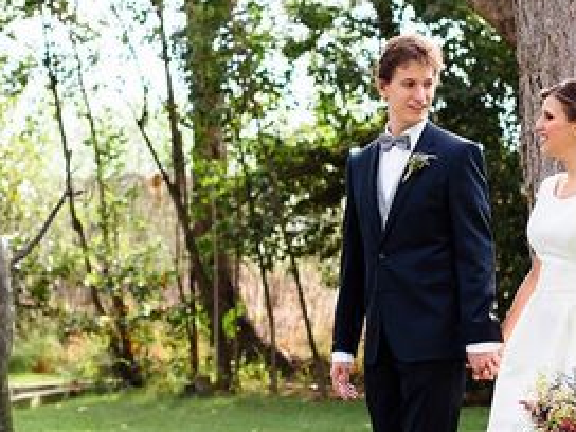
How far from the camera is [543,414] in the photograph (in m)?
4.41

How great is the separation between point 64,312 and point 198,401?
1.62 meters

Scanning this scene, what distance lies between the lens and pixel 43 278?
6733 mm

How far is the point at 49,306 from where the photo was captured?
22.3 feet

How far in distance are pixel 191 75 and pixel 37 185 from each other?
3467 millimetres

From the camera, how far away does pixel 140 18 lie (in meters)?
7.01

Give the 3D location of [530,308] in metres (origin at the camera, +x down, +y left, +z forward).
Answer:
(0.27, -0.72, 4.74)

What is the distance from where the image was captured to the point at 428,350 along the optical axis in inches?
180

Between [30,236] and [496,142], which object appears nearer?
[30,236]

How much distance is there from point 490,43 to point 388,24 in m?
0.77

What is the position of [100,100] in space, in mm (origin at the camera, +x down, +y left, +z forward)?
(-494, 802, 6711)

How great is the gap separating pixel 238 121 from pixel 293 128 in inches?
44.5

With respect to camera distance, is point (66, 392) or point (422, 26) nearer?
point (66, 392)

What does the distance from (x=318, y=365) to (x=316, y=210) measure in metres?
1.17

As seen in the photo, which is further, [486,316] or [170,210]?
[170,210]

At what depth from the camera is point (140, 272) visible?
728 cm

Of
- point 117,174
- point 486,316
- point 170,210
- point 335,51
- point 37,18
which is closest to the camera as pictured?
point 486,316

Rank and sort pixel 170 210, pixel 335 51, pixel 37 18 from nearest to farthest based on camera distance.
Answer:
pixel 37 18 → pixel 170 210 → pixel 335 51

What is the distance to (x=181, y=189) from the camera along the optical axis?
28.8ft

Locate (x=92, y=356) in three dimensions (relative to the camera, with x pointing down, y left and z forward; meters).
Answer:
(0.65, 0.90, 7.25)

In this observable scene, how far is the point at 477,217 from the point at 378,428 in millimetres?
730

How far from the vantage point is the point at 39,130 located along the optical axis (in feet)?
19.3

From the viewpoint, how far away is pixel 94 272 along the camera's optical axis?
6.85 m
